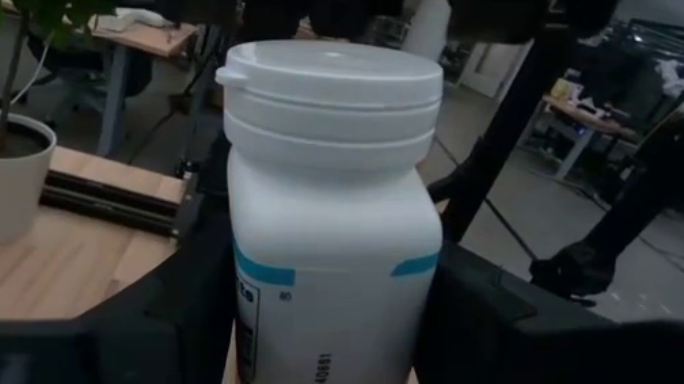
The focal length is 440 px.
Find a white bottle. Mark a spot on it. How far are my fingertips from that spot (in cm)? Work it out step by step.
Where the fingertips would meet: pixel (317, 240), depth ≈ 11.0 cm
White bottle: pixel (333, 103), depth ≈ 7.4 cm
Ahead = object depth - fingertip depth = 7.4 - 11.0 = -3.6 cm
Right of the fingertips ≈ -0.1 cm
Down from the fingertips ≈ -2.9 cm
Distance = √(ahead² + right² + down²) = √((-3.6)² + (-0.1)² + (-2.9)²) = 4.6 cm
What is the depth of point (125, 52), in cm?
231.3
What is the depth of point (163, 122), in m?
3.16
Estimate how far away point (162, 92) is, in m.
3.67
